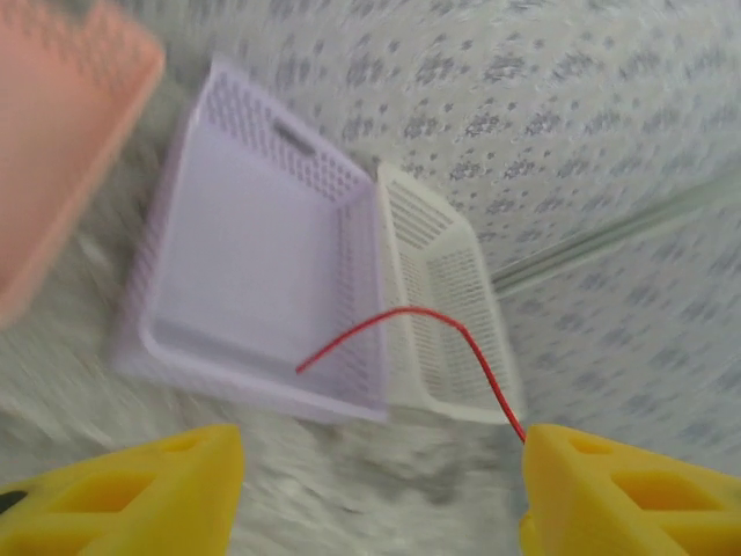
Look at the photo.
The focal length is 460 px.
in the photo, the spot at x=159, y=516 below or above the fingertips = below
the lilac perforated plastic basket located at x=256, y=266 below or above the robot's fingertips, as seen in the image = above
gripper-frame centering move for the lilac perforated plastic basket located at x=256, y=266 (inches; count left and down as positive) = +5, +5
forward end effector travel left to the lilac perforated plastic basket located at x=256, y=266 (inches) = 15
